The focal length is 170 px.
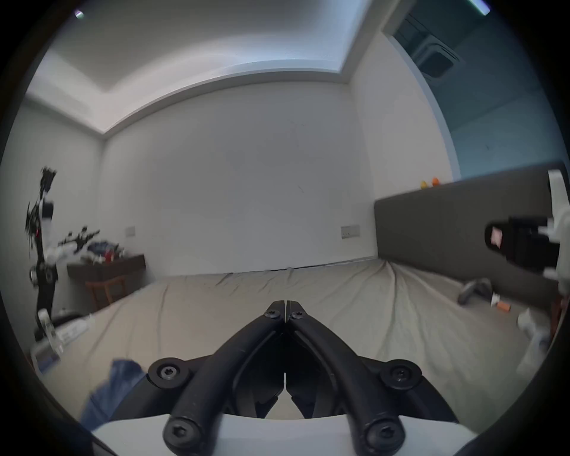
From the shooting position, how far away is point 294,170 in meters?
1.332

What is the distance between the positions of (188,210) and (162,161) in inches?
23.99

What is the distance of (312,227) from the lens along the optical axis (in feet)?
4.439

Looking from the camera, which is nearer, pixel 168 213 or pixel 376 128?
pixel 376 128

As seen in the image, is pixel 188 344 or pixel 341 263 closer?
pixel 188 344

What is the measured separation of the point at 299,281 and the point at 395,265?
2.264 ft

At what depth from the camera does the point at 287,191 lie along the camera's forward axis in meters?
1.336

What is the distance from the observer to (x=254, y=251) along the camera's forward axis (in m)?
1.337

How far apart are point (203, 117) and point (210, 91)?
363 mm

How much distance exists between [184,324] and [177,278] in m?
0.822

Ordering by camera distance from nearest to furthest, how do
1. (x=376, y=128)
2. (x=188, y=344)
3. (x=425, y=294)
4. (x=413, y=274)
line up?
(x=188, y=344)
(x=425, y=294)
(x=413, y=274)
(x=376, y=128)

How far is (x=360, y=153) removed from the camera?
1347mm

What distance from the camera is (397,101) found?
0.774m

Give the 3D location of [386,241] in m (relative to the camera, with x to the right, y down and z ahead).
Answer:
(0.796, 0.102, 1.175)

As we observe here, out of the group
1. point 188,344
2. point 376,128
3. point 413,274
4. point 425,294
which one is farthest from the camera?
point 376,128

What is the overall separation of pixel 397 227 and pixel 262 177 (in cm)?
109.1

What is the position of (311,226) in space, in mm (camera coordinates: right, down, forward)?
(212, -20, 1352)

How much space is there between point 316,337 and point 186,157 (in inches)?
65.94

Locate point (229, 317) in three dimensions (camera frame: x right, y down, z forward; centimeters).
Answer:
(-24.4, 38.8, 65.2)

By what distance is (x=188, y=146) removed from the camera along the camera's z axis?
1.280m

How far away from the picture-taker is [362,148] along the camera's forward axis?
4.416 feet

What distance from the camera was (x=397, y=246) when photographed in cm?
103.4

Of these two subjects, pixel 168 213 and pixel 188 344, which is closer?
pixel 188 344
